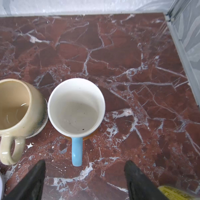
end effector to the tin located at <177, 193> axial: 4.0 centimeters
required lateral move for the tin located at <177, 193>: right
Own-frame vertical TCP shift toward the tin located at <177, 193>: down
